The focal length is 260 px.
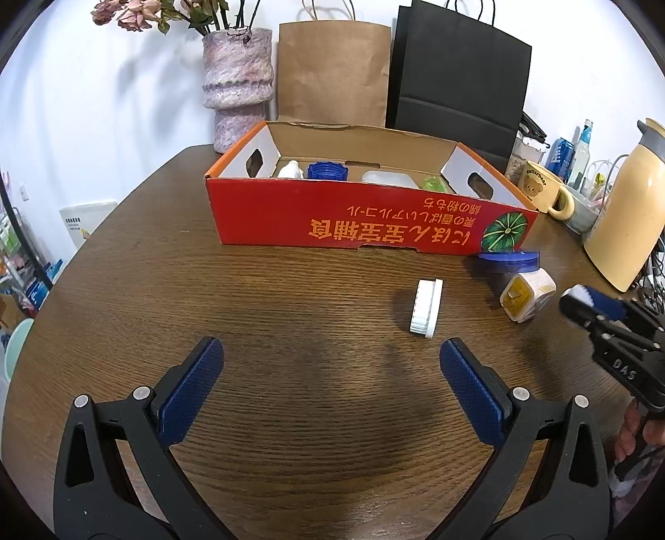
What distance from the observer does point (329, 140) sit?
0.370 m

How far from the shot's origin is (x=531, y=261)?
0.173 meters

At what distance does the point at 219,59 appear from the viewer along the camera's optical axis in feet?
0.918

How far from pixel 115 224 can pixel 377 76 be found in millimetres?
471

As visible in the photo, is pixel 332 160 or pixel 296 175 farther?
pixel 332 160

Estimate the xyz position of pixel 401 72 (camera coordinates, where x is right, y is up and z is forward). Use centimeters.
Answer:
(11.5, 30.9, 32.0)

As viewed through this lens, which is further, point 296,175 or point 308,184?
point 296,175

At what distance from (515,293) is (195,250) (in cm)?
29.4

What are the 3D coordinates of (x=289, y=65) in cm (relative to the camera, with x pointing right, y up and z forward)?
(-7.4, 35.9, 35.7)

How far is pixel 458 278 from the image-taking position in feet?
0.718

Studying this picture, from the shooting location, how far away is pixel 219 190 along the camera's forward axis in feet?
0.613

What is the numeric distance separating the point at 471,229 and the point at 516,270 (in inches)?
2.39

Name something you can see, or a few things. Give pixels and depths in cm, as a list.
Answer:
- box (366, 232): 22.0 cm
- adapter (525, 295): 16.6 cm
- brown paper bag (332, 70): 35.2 cm
- vase (236, 83): 31.6 cm
- black bag (457, 79): 30.9 cm

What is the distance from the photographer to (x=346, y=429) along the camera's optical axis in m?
0.122

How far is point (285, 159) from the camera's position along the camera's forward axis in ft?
1.264

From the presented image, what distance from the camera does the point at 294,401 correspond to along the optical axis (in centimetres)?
13.3

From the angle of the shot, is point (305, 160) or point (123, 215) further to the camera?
point (305, 160)

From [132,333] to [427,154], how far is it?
1.499 ft
